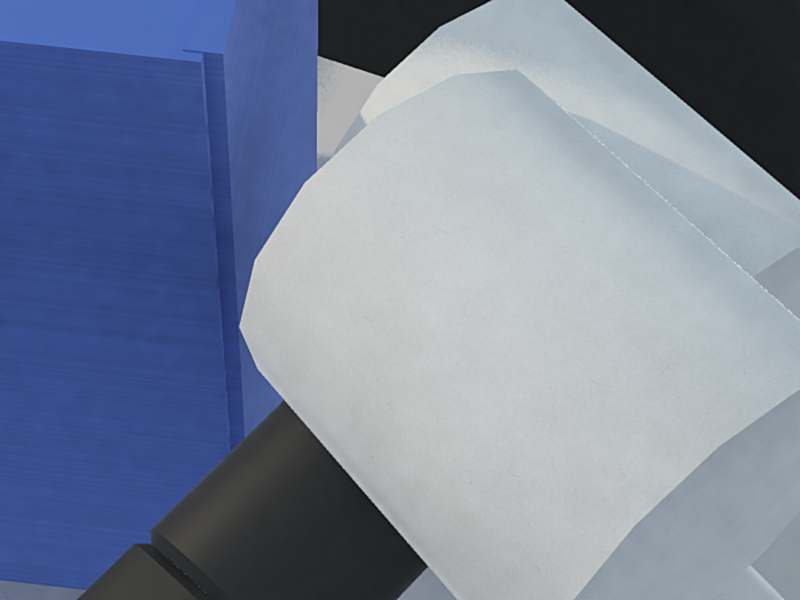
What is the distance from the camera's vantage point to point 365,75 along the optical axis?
0.897 metres

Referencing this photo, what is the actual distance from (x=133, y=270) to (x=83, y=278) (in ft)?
0.060

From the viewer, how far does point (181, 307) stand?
52.8 centimetres

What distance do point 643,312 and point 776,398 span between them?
0.110 feet

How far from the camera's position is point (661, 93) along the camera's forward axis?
0.446 metres

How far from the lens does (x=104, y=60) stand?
44.0cm

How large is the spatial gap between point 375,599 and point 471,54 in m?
0.148

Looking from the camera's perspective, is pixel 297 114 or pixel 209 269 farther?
pixel 297 114

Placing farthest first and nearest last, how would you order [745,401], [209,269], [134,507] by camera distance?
1. [134,507]
2. [209,269]
3. [745,401]

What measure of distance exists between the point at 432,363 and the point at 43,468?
305 millimetres

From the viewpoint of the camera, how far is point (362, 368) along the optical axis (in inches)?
14.49

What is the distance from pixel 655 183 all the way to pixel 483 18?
0.239 feet

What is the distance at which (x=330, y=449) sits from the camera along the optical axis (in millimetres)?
405

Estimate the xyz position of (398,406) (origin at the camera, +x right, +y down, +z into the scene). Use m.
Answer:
(0.000, 0.024, 0.362)

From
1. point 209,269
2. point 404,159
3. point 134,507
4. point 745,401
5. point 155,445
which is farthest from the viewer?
point 134,507

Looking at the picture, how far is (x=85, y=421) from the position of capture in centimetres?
59.0

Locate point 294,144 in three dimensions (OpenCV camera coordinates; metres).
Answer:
(-0.043, -0.063, 0.656)

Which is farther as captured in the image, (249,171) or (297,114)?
(297,114)

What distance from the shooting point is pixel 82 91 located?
1.480 feet

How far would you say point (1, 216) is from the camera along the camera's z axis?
49.9 centimetres

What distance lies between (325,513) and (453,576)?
0.166 ft

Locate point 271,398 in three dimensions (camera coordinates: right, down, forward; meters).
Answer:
(-0.054, 0.041, 0.678)
